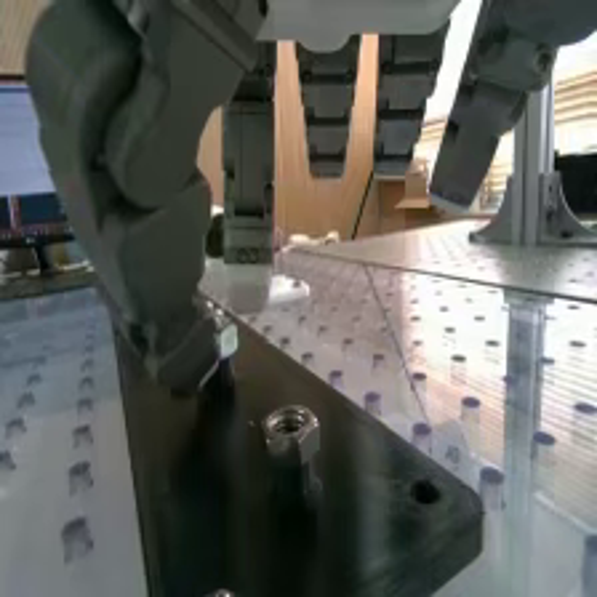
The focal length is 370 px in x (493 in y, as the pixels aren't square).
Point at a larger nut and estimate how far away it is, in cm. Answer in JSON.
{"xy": [294, 435], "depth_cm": 7.9}
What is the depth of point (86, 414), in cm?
14.9
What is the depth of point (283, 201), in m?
2.95
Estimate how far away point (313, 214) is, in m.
3.11
